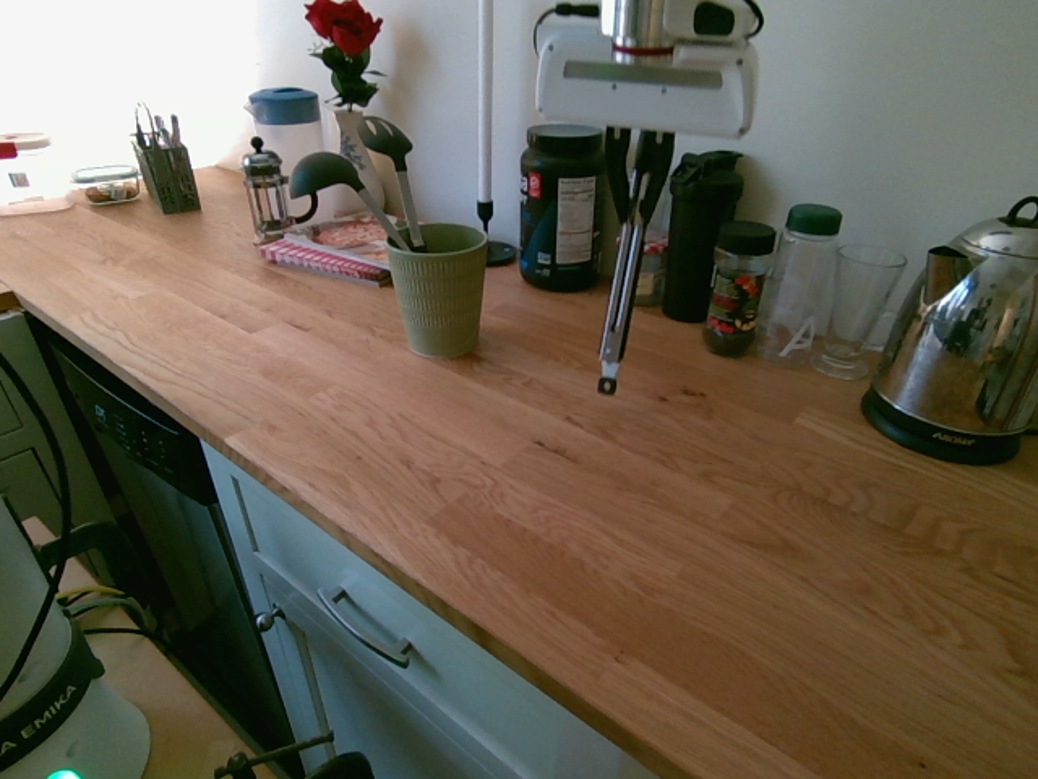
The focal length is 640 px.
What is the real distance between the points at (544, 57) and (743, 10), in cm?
17.3
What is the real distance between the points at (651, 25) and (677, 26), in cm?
2.0
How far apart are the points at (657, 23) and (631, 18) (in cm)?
2.1
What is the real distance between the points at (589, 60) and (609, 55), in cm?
1.8
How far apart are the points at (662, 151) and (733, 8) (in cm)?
12.7
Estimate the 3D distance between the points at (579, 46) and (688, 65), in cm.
9.7
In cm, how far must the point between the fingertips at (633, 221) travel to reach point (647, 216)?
2.3
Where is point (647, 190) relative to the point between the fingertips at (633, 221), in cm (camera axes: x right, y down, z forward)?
0.8, -2.0, -3.6
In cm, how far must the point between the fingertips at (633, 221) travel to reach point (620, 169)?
5.8
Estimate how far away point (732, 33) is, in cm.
49.6
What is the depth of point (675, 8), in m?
0.495
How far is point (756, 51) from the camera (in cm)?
52.2
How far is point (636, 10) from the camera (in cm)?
50.3
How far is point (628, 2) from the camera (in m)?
0.503
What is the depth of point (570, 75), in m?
0.580
